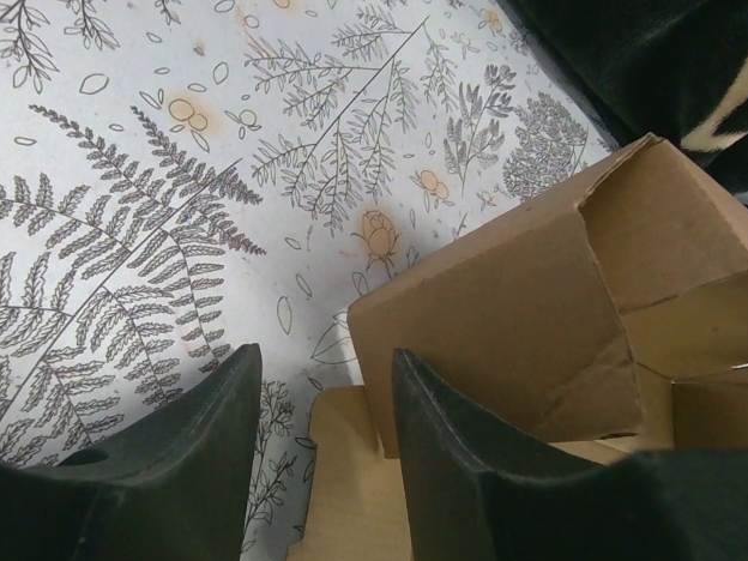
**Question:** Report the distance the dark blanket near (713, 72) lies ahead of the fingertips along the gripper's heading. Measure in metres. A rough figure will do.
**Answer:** Something like 0.19 metres.

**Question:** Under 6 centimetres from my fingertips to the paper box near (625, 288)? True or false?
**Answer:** False.

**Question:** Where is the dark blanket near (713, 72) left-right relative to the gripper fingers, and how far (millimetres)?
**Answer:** My estimate is 211 millimetres to the right.

